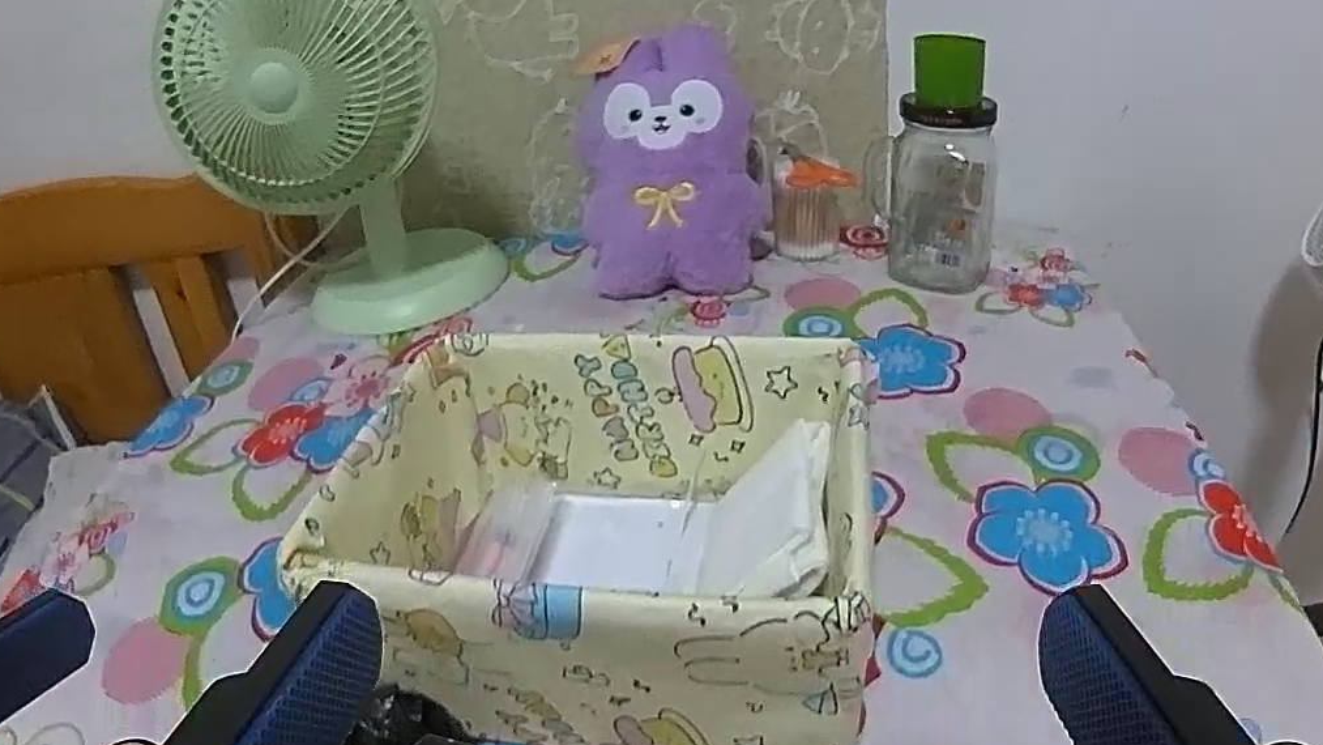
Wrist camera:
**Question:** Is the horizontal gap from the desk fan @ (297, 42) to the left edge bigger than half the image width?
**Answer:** No

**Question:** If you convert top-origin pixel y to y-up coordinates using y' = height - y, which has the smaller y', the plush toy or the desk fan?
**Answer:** The plush toy

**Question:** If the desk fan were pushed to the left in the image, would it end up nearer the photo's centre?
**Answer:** No

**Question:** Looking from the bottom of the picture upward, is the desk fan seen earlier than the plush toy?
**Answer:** No

